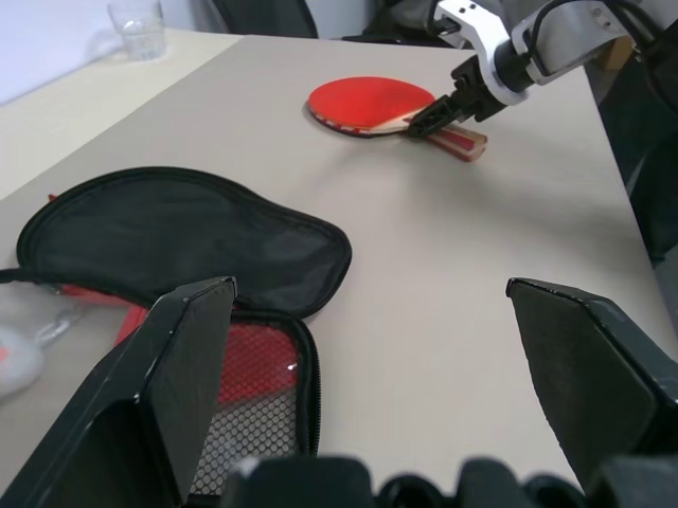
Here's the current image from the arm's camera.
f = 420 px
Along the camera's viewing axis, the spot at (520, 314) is 9.9 cm out.
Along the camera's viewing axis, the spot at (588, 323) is 7.2 cm out.
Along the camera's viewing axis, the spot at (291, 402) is 23.5 cm out.
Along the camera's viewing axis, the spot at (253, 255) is 32.6 cm out.
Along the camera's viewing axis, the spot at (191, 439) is 7.1 cm out.
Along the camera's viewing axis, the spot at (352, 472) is 5.1 cm out.
